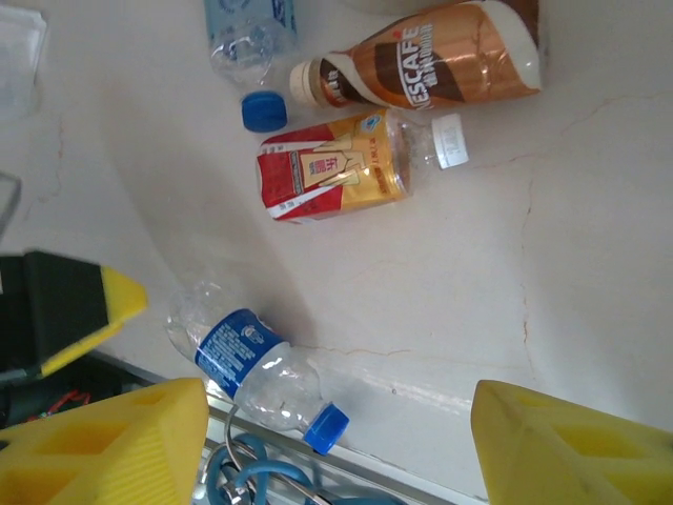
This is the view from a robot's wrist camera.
**To center the gripper on the brown Nescafe bottle near [421, 63], go left or right? Answer in a sentence.**
The answer is right.

**What side-to-side motion aligns the claw with the red-labelled bottle near [334, 168]? Tell me briefly.**
Close to 0.3 centimetres left.

**If the hand keeps moving straight where it points, how far until the fingertips are level with the brown Nescafe bottle near [421, 63]? Tell me briefly.**
Roughly 18.5 centimetres.

